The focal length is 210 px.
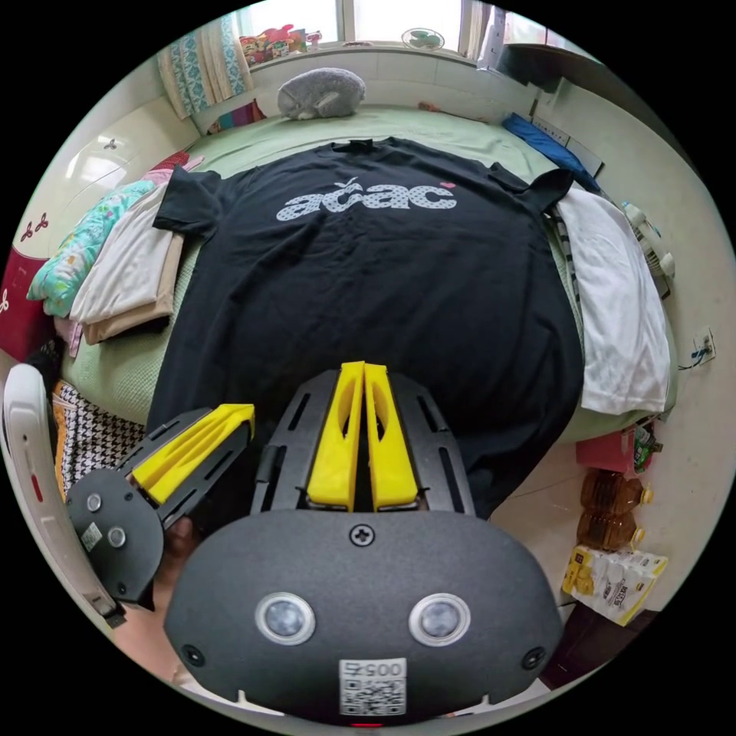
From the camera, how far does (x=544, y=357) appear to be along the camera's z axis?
0.190 m

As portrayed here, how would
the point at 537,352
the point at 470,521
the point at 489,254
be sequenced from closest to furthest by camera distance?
the point at 470,521 → the point at 537,352 → the point at 489,254

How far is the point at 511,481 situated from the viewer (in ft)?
0.633

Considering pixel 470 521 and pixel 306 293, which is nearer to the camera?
pixel 470 521

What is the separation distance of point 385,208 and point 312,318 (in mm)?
209

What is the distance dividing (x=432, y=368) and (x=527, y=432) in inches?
5.02

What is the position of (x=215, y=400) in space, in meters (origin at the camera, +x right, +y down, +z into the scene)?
(-0.162, 0.029, 0.190)

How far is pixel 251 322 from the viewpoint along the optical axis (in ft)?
0.715

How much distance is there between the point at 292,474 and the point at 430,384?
16.0cm

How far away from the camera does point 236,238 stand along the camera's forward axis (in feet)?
0.870

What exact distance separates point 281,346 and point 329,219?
0.684 ft

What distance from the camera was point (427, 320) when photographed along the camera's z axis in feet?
0.682

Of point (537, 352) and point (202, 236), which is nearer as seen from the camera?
point (537, 352)

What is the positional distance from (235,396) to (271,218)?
287 millimetres

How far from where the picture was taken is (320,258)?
0.246 meters

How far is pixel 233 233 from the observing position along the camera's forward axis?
268 mm

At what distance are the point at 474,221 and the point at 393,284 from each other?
17.7cm

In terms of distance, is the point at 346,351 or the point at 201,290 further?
the point at 201,290

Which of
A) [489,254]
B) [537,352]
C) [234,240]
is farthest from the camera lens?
[234,240]

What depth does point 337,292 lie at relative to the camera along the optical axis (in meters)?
0.225

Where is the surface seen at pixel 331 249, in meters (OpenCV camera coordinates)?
(-0.048, -0.160, 0.248)

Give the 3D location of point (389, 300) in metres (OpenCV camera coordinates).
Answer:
(0.022, -0.077, 0.217)

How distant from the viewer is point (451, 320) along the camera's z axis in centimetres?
20.7
